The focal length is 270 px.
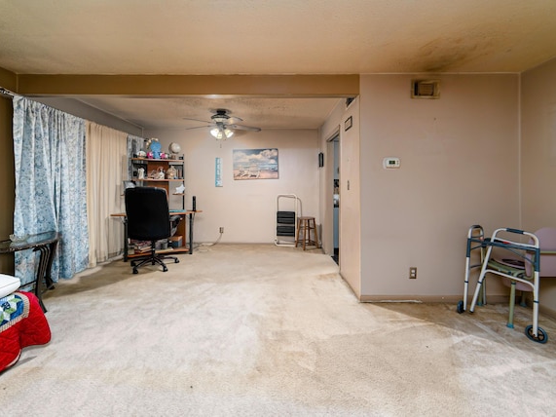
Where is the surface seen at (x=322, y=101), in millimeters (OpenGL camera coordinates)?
(616, 1465, -3730)

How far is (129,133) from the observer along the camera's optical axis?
4941 millimetres

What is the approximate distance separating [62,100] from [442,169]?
15.0ft

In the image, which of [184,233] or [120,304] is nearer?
[120,304]

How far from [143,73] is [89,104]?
1.85 meters

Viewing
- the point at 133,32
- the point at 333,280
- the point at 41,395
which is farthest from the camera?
the point at 333,280

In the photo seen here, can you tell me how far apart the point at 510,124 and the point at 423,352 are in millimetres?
2352

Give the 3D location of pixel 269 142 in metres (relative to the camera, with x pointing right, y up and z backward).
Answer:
(-0.18, 1.36, -5.61)

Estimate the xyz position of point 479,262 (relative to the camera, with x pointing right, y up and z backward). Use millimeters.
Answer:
(2005, -539, -2699)

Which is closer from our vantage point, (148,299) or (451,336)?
(451,336)

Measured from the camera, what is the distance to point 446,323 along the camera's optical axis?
225cm

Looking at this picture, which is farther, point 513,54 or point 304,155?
point 304,155

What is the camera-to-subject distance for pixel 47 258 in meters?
2.65

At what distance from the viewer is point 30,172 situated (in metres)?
2.83

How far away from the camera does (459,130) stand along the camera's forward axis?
2.66 metres

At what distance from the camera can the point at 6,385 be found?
1.52 meters

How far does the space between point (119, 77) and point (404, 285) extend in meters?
3.57

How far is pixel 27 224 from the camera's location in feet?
9.20

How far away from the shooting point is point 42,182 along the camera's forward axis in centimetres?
299

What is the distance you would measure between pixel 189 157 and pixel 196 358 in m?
4.56

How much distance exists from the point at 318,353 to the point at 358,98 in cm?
231

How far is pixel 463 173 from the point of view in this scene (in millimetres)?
2679

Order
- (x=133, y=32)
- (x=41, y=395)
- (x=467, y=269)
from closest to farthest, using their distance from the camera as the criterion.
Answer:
(x=41, y=395), (x=133, y=32), (x=467, y=269)
